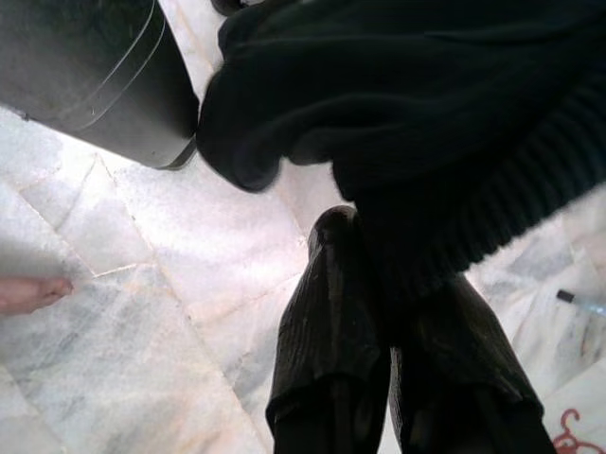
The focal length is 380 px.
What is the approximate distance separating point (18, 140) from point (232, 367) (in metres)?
0.545

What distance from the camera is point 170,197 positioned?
0.678 meters

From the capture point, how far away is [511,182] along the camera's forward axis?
0.069 metres

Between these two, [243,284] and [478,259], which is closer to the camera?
[478,259]

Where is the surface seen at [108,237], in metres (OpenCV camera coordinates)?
(-0.343, 0.025, 0.670)

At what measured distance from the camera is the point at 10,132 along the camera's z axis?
60.5 centimetres

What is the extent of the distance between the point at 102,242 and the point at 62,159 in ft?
0.504

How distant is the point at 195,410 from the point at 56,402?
0.249 meters

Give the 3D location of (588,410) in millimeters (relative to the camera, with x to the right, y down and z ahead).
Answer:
(740, 484, 990)

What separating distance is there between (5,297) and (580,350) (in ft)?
4.010

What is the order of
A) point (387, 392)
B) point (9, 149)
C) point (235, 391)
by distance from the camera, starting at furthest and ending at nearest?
point (235, 391), point (9, 149), point (387, 392)

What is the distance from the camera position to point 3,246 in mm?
637

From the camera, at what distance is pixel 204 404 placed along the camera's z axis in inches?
29.67

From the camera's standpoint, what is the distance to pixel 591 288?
920 millimetres

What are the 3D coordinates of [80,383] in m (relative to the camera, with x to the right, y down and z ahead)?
(-0.411, 0.295, 0.700)

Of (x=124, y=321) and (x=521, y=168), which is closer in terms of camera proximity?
(x=521, y=168)

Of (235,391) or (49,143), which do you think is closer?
(49,143)

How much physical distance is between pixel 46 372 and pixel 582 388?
1220 mm

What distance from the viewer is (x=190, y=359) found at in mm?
732

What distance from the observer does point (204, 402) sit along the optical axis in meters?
0.753

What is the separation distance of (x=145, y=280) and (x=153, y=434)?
31.0 centimetres

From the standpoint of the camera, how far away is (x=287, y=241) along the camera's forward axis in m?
0.723

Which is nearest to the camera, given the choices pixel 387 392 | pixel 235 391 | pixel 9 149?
pixel 387 392
